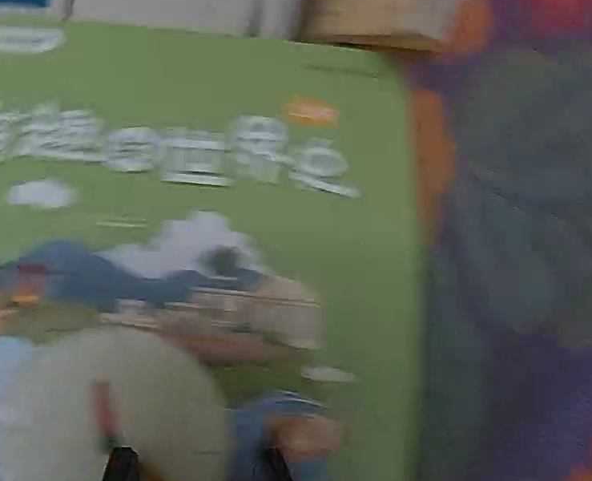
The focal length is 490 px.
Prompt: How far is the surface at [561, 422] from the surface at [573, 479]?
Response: 1.2 centimeters

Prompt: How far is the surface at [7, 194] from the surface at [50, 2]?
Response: 38.2 centimeters

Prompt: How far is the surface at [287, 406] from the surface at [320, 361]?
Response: 1.5 centimeters

